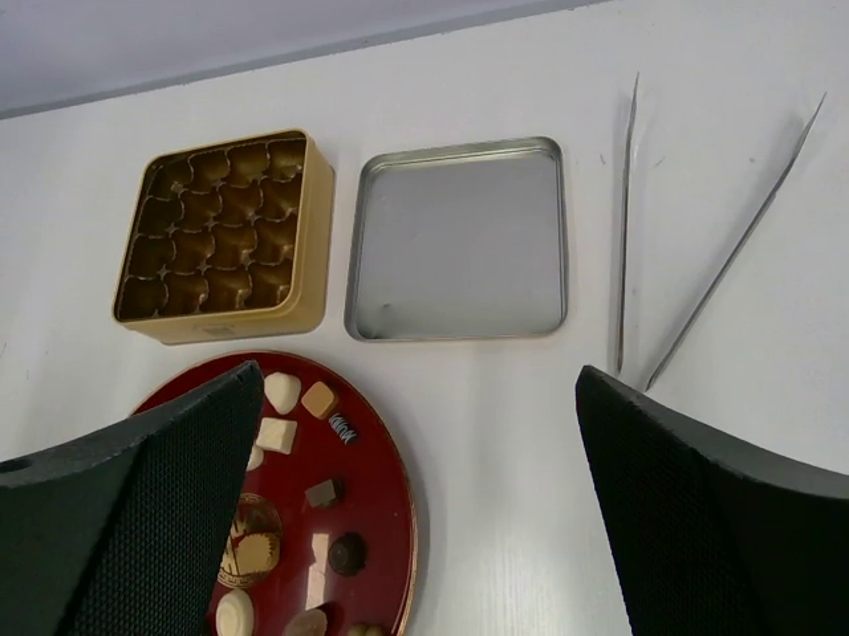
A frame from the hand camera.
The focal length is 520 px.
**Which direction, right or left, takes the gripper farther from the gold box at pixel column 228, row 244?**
right

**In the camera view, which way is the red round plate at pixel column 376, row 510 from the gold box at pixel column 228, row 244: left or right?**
right

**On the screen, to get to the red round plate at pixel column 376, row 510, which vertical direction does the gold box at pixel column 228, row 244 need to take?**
down

